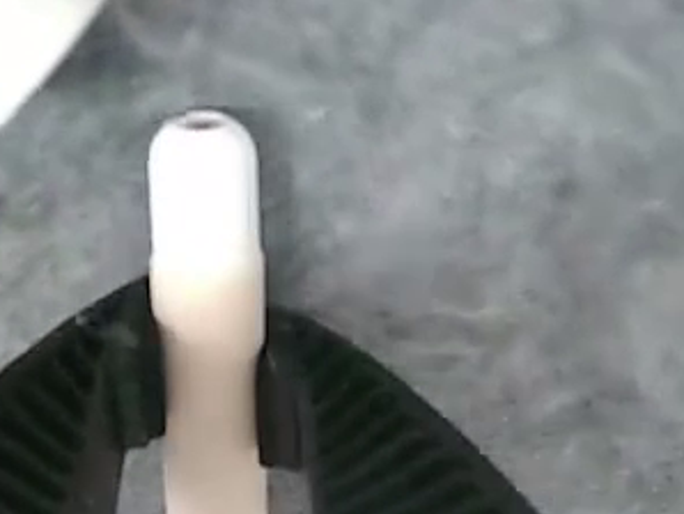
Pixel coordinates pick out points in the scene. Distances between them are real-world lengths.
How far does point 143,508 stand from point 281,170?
0.160 feet

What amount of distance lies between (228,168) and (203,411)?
0.029 m

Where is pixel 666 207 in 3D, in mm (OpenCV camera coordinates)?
(36, -6, 116)

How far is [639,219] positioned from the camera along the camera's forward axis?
0.384 ft

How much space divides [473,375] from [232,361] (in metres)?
0.030

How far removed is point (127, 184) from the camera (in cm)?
11.3

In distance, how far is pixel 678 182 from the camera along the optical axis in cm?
11.5

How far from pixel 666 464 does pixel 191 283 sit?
0.213 feet

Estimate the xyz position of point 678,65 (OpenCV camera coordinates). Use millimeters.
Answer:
(35, -20, 108)

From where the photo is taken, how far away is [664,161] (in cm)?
11.3

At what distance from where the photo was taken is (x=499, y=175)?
0.113 metres

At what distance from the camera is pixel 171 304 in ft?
0.375

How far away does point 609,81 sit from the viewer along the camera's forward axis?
0.108 m

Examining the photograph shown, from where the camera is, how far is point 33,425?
0.345 feet

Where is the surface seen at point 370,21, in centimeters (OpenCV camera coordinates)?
(0.3, -2.4, 10.4)

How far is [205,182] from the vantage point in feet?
0.363
